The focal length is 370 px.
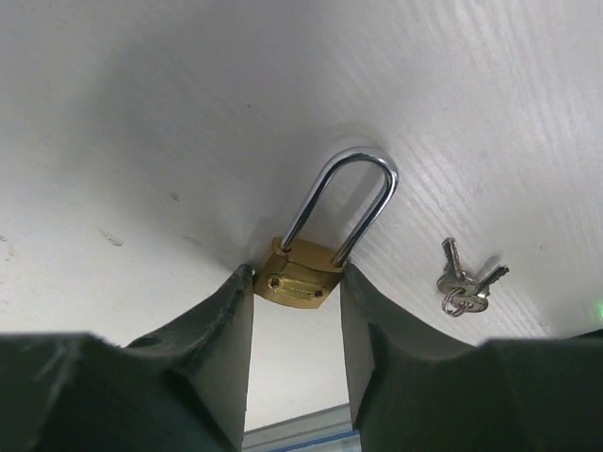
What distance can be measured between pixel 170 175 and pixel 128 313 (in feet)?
0.288

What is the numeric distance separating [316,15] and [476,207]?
0.082 metres

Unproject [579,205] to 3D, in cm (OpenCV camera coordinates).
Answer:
(9.5, -0.8, 12.5)

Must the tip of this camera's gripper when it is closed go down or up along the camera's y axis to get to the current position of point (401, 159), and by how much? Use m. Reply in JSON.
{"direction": "up", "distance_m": 0.039}

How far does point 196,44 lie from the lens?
0.090 meters

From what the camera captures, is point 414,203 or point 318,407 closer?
point 414,203

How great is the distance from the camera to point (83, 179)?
0.118m

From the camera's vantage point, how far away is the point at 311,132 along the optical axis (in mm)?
106

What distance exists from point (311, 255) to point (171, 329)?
64 mm

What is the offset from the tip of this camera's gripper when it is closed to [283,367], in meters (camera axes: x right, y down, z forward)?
(-0.010, 0.062, 0.060)

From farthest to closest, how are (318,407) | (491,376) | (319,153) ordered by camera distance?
(318,407) > (319,153) > (491,376)

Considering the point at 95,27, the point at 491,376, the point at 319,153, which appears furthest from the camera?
the point at 319,153

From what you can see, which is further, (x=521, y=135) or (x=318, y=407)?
(x=318, y=407)

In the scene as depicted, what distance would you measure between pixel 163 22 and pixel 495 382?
0.319ft

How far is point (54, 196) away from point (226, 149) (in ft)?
0.210

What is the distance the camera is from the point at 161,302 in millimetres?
166

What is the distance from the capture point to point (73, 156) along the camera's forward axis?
112 millimetres

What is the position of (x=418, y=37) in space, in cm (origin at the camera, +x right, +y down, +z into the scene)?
(2.8, -4.7, 8.9)

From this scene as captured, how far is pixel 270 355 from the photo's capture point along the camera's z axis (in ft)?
0.654

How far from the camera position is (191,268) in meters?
0.149

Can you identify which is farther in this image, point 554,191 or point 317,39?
point 554,191

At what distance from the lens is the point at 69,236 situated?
0.448ft

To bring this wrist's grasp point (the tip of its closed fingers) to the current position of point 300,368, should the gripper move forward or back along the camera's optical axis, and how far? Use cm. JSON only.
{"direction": "forward", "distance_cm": 6.0}

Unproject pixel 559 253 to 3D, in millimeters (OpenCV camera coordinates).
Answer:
(100, 10, 142)

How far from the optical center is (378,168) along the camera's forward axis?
0.114m

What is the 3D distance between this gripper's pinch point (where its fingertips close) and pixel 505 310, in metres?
0.100

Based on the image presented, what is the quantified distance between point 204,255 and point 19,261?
0.076 meters
